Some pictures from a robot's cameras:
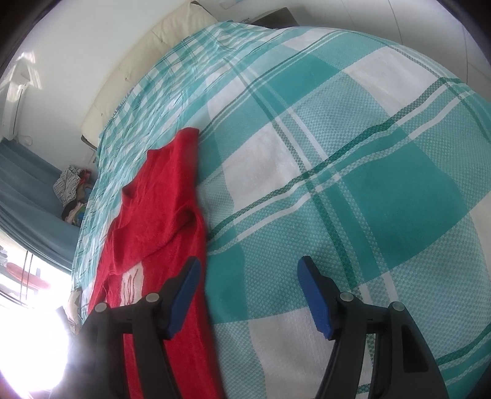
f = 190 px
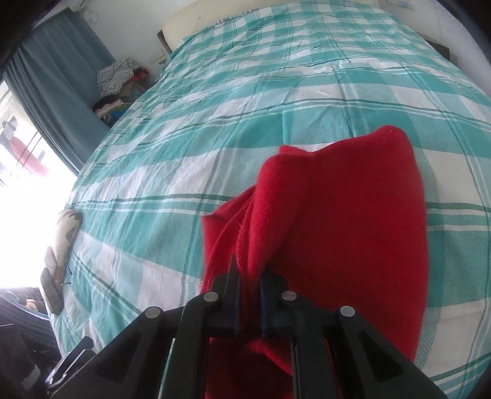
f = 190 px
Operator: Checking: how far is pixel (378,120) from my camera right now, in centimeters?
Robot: Pixel (378,120) is at a depth of 17.7 centimeters.
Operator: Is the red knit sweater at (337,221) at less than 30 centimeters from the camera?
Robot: Yes
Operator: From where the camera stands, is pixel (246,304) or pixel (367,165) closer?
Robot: Of the two, pixel (246,304) and pixel (367,165), the one nearest the camera is pixel (246,304).
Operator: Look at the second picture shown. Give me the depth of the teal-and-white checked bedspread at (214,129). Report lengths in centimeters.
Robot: The teal-and-white checked bedspread at (214,129) appears at a camera distance of 30.0 centimeters.
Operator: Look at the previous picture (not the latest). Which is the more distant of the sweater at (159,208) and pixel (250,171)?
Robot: Out of the sweater at (159,208) and pixel (250,171), the one further from the camera is the sweater at (159,208).
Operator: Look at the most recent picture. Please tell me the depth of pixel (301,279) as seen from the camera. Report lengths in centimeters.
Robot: Looking through the camera, pixel (301,279) is about 10.3 centimeters away.
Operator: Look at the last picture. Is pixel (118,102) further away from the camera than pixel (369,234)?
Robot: Yes
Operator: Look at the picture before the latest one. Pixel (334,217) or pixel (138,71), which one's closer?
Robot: When pixel (138,71) and pixel (334,217) are compared by distance to the camera, the closer is pixel (334,217).
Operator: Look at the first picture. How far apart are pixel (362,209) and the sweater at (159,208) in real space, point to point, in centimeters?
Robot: Measured point to point, pixel (362,209) and the sweater at (159,208) are 23.9 centimeters apart.
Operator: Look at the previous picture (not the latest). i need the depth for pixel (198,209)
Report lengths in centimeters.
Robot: The distance from the camera to pixel (198,209) is 20.0 centimeters.
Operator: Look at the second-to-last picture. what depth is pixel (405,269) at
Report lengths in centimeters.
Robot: Pixel (405,269) appears at a camera distance of 7.5 centimeters.
